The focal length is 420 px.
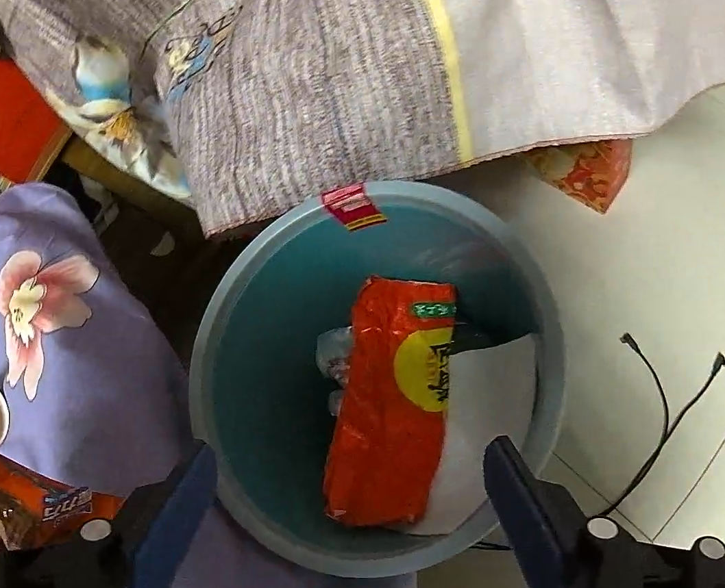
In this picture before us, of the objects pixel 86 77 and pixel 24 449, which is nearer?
pixel 24 449

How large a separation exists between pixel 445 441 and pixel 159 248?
60.5 cm

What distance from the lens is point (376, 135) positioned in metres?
0.271

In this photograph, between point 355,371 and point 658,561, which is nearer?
point 658,561

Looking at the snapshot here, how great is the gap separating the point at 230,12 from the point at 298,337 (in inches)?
13.20

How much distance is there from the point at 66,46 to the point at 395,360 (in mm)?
478

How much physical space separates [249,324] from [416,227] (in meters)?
0.138

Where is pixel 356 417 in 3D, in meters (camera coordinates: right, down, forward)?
(-0.004, 0.086, 0.284)

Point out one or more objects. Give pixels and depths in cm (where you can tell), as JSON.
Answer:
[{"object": "purple flowered cushion", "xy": [82, 374], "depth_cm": 23.6}, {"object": "white tiled floor", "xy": [699, 278], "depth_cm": 51.0}, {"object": "grey flowered sheet", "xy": [357, 46], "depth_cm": 26.2}, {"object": "clear plastic scrap", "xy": [332, 354]}, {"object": "thin black cable", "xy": [665, 415]}, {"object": "bin", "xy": [247, 278], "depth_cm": 28.9}]

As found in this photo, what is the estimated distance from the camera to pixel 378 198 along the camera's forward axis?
0.263 meters

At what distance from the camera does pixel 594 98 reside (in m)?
0.263

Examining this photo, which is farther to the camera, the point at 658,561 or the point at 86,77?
the point at 86,77

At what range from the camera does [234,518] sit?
0.219m

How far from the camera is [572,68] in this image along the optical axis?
26.0 cm

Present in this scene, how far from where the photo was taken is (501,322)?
310 mm

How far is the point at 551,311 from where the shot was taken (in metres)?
0.194

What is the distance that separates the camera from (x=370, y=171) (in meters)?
0.284

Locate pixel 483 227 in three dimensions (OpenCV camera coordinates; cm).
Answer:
(6.6, -3.7, 22.4)
